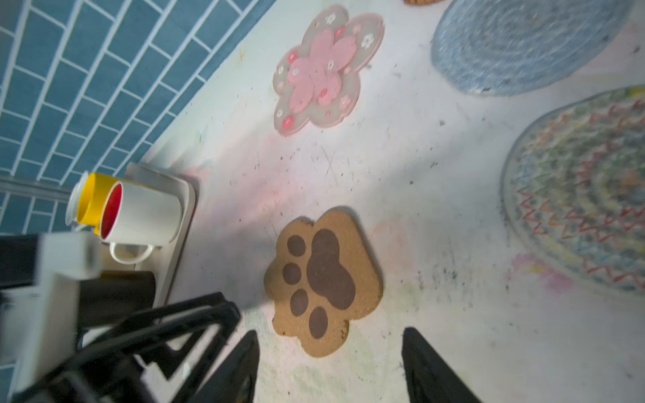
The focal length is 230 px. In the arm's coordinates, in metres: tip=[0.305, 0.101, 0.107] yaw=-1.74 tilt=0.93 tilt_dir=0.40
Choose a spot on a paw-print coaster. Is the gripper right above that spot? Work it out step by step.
Paw-print coaster: pixel (323, 284)
Where the gripper would land: (400, 313)
Error right in the picture: about -0.069 m
Error up in the picture: about 0.018 m
Picture right, in the arm's axes = (cos(yaw), sin(yaw)) = (cos(-1.74), sin(-1.74)) = (-0.168, -0.986)
Picture up, in the arm's axes = (-sin(yaw), cos(yaw)) = (0.986, -0.168)
Move = error right * picture right + error up * picture up = -0.069 * (-0.168, -0.986) + 0.018 * (0.986, -0.168) = (0.029, 0.065) m
Target = tip + move = (0.305, 0.101) + (0.029, 0.065) = (0.334, 0.166) m
Distance to move = sqrt(0.029^2 + 0.065^2) = 0.071 m
Lined up (within 0.02 m)? 0.071 >= 0.02, so no
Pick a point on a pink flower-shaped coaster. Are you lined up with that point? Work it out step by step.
Pink flower-shaped coaster: pixel (316, 81)
Where the gripper would land: (400, 313)
Error right in the picture: about -0.079 m
Error up in the picture: about 0.235 m
Picture right, in the arm's axes = (cos(yaw), sin(yaw)) = (cos(-1.74), sin(-1.74)) = (-0.168, -0.986)
Picture up, in the arm's axes = (-sin(yaw), cos(yaw)) = (0.986, -0.168)
Move = error right * picture right + error up * picture up = -0.079 * (-0.168, -0.986) + 0.235 * (0.986, -0.168) = (0.245, 0.038) m
Target = tip + move = (0.305, 0.101) + (0.245, 0.038) = (0.550, 0.139) m
Distance to move = sqrt(0.245^2 + 0.038^2) = 0.248 m
Lined up (within 0.02 m)? 0.248 >= 0.02, so no
